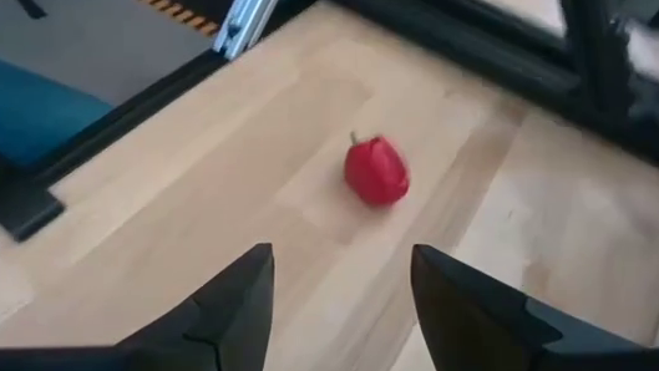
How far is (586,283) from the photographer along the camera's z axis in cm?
21.2

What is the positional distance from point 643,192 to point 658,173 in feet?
0.087

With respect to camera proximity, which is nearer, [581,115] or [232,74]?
[232,74]

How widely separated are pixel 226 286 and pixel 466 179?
192 mm

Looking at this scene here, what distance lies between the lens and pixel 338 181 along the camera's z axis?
0.725 feet

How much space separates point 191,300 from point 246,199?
0.134m

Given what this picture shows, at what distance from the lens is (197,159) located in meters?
0.212

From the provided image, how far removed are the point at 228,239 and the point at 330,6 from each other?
0.225 meters

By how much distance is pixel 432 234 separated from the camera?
21.2 cm

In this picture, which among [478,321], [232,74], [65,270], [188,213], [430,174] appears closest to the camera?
[478,321]

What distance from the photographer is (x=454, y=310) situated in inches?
3.22

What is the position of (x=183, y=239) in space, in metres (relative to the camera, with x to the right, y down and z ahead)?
(-0.068, 0.025, 0.183)

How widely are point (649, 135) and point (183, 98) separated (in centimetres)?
29.7

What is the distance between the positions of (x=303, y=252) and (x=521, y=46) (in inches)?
9.14

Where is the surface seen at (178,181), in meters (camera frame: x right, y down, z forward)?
(-0.077, -0.002, 0.201)

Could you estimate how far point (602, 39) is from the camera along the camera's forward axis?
0.851 feet

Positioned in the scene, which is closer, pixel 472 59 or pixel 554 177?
pixel 554 177

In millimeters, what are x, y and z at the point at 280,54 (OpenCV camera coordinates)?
(-34, -91, 279)

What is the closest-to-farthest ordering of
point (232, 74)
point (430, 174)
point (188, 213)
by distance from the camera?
point (188, 213) < point (430, 174) < point (232, 74)

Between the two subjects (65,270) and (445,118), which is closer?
(65,270)

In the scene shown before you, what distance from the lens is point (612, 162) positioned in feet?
0.896

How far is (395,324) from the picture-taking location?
0.179 meters

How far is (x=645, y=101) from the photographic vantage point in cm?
26.6
